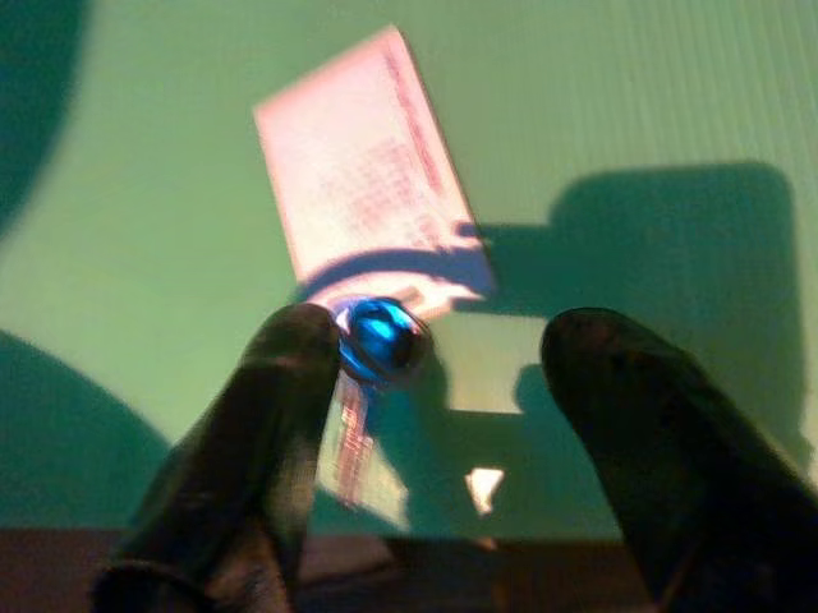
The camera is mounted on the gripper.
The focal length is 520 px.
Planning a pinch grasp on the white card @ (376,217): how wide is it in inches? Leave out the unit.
2.0

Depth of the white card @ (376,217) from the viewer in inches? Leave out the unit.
5.4

